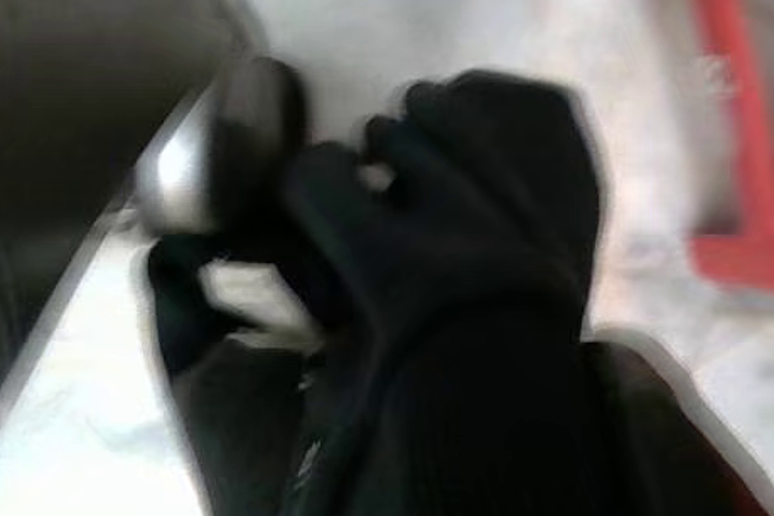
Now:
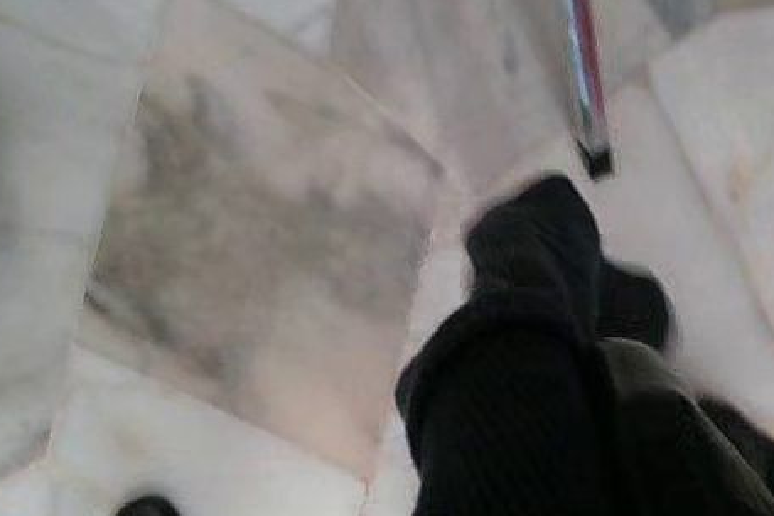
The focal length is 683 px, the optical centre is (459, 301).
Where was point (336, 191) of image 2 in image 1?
out of view
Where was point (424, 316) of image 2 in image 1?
out of view
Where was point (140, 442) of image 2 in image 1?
out of view
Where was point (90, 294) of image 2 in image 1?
out of view
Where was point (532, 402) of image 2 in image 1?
on the gripper
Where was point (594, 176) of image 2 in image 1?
out of view
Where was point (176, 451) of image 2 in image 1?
out of view
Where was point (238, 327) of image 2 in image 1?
out of view
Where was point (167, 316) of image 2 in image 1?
out of view
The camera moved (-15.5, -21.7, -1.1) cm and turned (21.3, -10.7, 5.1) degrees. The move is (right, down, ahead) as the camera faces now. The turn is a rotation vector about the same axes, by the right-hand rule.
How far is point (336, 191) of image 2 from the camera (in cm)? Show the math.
In image 1: out of view, so can't triangulate
Depth ≈ 64.7 cm
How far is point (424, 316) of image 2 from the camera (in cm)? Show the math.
In image 1: out of view, so can't triangulate
Depth ≈ 63.5 cm
